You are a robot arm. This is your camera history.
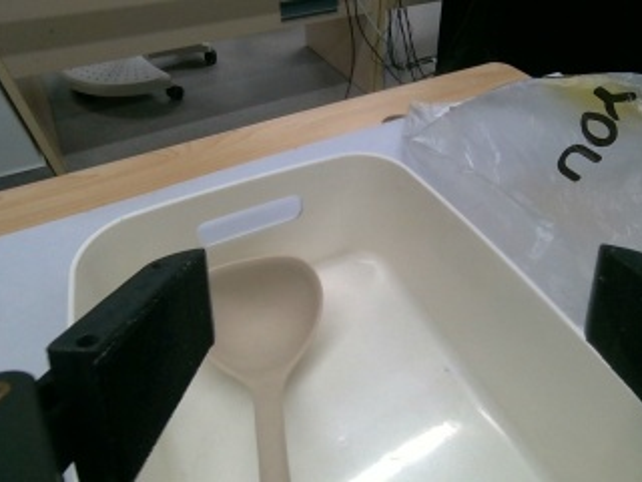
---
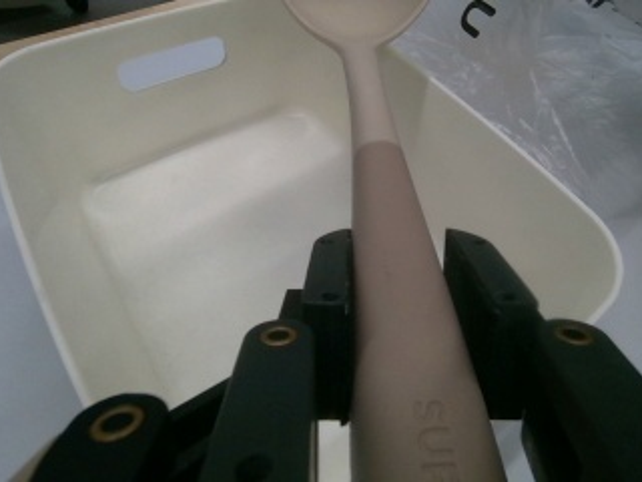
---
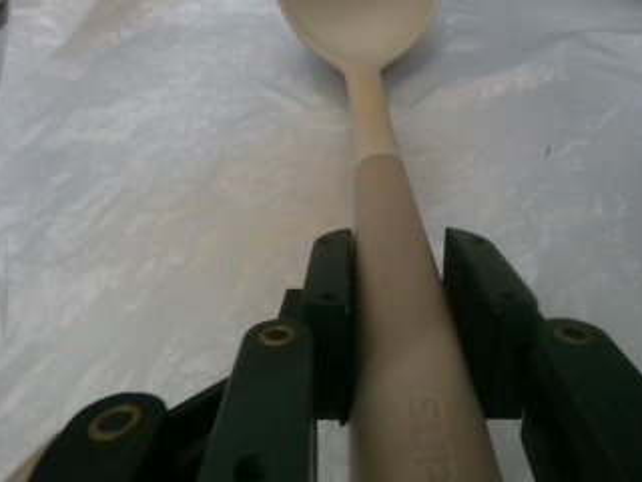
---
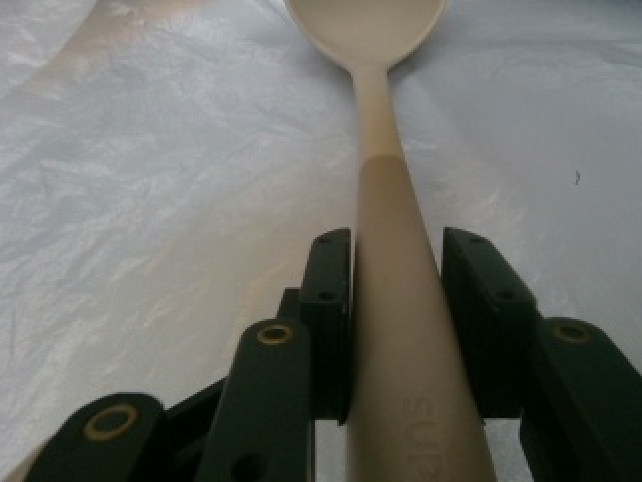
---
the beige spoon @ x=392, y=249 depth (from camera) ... 4.1 inches
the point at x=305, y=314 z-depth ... 3.1 inches
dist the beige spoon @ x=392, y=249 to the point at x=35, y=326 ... 5.5 inches
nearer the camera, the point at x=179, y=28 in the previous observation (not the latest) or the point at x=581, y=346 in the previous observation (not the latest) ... the point at x=581, y=346 in the previous observation (not the latest)
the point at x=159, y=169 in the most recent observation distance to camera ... 8.4 inches
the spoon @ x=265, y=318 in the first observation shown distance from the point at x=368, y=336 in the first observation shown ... 2.8 inches
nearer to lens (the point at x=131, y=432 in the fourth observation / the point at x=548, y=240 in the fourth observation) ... the point at x=131, y=432 in the fourth observation
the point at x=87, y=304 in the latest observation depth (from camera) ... 6.7 inches
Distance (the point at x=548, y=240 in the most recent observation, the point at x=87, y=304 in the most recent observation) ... 7.2 inches
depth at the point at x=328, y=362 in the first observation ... 11.2 inches
